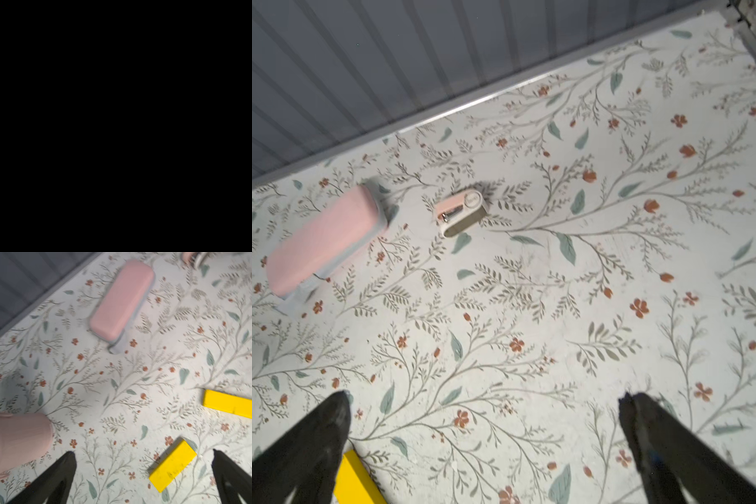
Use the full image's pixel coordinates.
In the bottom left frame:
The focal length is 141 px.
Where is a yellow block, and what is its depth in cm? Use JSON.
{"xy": [173, 465], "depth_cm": 24.2}
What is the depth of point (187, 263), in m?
0.312
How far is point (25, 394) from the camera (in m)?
0.327
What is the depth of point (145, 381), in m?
0.287
